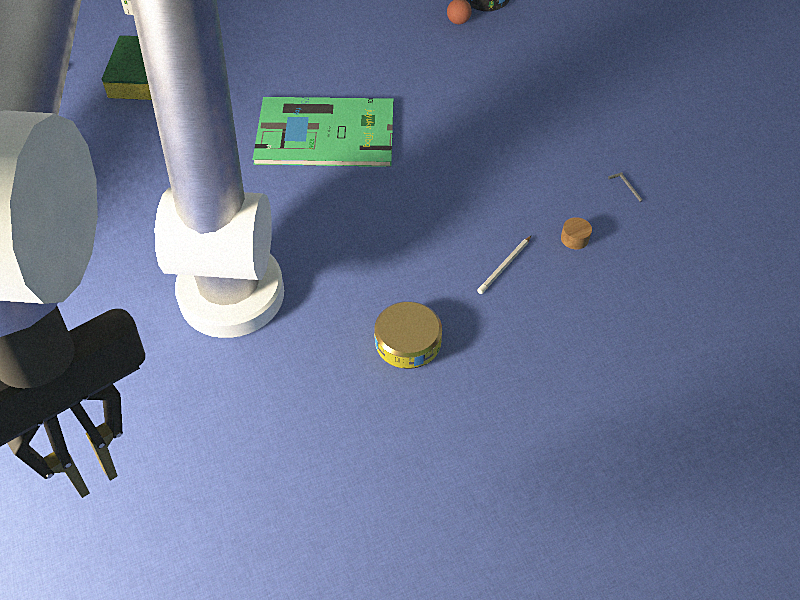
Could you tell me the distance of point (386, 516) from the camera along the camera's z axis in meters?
0.932

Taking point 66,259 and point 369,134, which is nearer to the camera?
point 66,259

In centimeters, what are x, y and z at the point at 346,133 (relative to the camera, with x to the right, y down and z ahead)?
(-8.2, -25.6, 128.2)

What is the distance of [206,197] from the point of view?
92.1 cm

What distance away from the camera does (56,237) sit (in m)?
0.464

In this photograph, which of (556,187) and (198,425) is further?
(556,187)

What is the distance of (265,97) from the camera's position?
4.364 ft

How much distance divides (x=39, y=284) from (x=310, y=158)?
829mm

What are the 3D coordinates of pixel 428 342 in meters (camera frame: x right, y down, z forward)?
(0.035, 0.052, 1.027)

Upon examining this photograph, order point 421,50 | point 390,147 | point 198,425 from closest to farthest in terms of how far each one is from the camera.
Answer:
point 198,425
point 390,147
point 421,50

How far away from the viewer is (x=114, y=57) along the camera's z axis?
134.4 cm

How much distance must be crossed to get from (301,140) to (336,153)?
0.061 metres

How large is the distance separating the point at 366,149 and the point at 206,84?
453mm

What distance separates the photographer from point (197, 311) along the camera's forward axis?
1.054 meters

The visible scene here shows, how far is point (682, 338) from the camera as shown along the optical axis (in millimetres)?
1074

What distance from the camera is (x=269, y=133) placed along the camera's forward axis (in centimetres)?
128.1

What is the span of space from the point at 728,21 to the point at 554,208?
0.570 m

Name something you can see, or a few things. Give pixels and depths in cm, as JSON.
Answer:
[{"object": "sponge", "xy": [126, 71], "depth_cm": 132.4}, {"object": "cylinder", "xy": [576, 233], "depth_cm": 114.9}]
